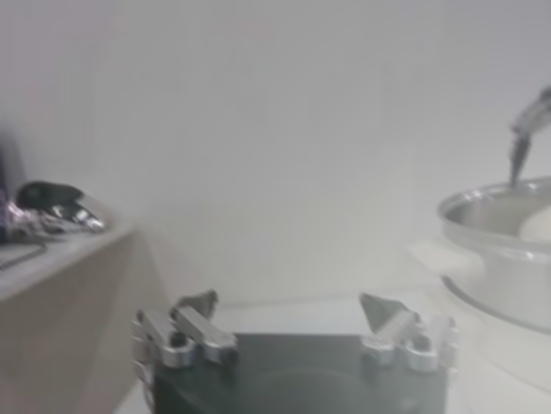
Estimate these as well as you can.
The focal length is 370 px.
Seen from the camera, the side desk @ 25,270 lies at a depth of 506 millimetres.
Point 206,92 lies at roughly 702 millimetres from the camera.
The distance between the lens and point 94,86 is 724 millimetres.
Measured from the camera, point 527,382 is 320 millimetres away.
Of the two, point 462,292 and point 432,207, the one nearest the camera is point 462,292.
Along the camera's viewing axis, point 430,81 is 651 millimetres out.
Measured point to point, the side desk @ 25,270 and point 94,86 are 391 millimetres apart.
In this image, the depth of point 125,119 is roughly 729 millimetres.
